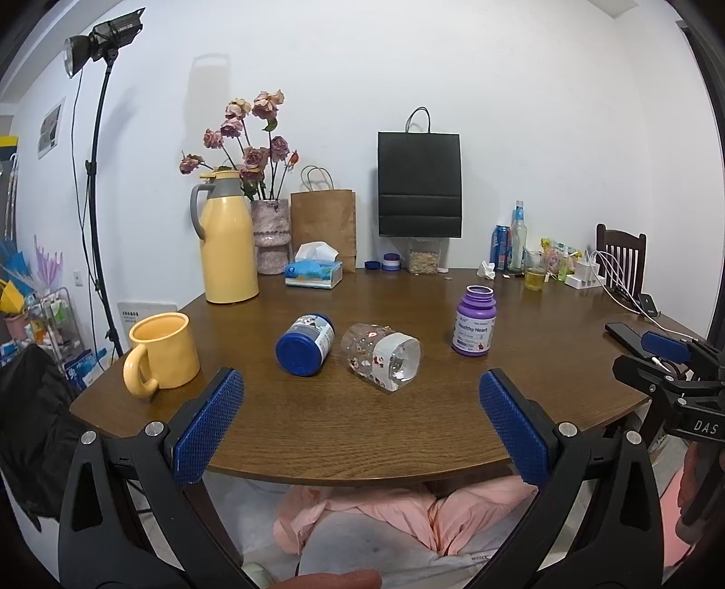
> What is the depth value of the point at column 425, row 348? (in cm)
Around 42.3 cm
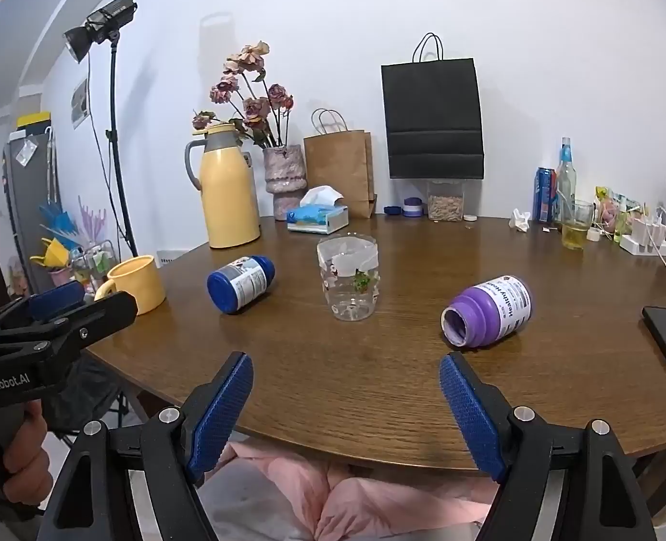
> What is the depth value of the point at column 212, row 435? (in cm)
Around 7.1 cm
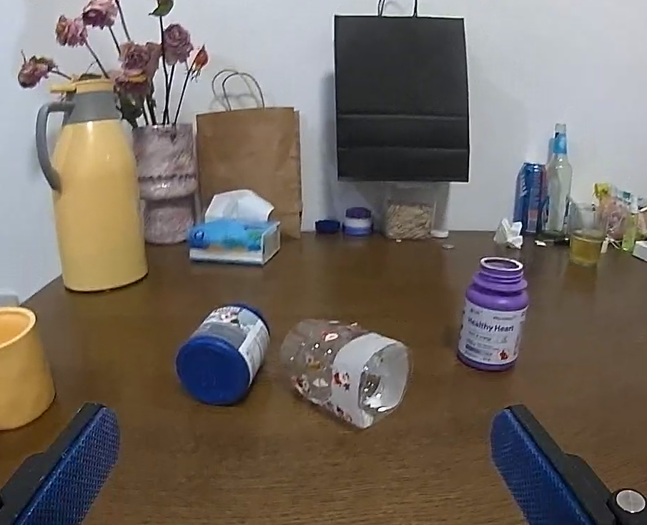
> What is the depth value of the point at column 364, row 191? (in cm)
Around 93.8 cm
